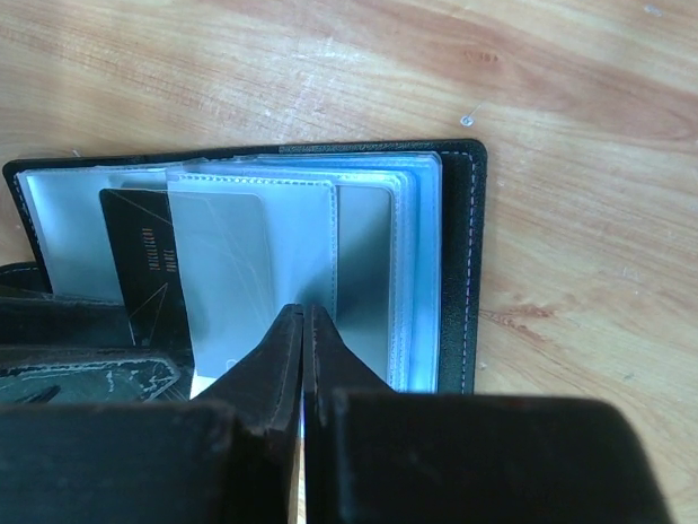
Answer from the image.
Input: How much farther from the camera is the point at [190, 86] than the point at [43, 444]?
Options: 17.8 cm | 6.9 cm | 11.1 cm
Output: 11.1 cm
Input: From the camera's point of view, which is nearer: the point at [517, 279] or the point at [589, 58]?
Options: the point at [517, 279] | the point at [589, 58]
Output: the point at [589, 58]
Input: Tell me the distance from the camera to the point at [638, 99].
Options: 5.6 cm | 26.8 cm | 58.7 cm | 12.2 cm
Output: 12.2 cm
